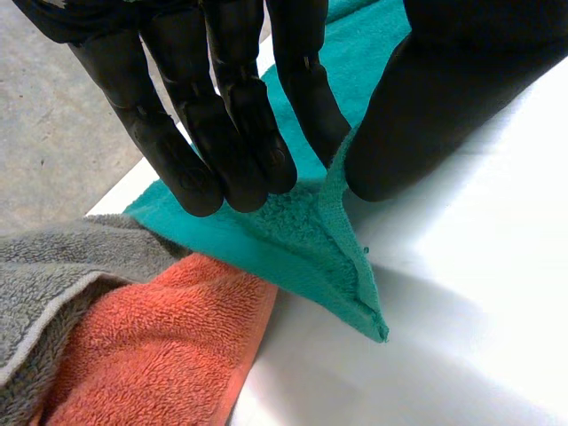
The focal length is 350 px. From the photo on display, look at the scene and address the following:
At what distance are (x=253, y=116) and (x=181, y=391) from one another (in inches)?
4.56

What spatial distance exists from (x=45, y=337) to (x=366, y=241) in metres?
0.151

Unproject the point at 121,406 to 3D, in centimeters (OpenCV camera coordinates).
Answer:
(-6.4, 7.5, 13.5)

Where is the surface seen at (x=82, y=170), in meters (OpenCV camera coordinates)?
(-0.337, -0.075, 0.574)

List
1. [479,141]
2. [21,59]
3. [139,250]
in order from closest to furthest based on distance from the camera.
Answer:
1. [479,141]
2. [139,250]
3. [21,59]

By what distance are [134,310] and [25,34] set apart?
547 millimetres

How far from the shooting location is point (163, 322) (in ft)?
0.527

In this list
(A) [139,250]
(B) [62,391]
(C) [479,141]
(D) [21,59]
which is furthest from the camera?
(D) [21,59]

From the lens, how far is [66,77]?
0.536 metres

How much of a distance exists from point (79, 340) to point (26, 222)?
1.627ft

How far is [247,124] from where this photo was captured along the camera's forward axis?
0.430 ft

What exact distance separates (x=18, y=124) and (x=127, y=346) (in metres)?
0.514

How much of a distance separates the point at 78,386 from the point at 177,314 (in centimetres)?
4.9

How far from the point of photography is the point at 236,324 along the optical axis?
0.163 meters

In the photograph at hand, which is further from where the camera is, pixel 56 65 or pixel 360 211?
pixel 56 65

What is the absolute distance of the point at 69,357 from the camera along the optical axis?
155 millimetres

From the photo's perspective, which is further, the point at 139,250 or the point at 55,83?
the point at 55,83

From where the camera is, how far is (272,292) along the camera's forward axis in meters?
0.173

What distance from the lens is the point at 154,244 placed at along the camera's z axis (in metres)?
0.253

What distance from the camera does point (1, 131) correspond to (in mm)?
501

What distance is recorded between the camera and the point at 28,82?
0.509m

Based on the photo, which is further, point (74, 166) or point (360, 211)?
point (74, 166)

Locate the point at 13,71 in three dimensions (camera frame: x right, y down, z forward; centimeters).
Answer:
(-39.0, -20.8, 49.7)
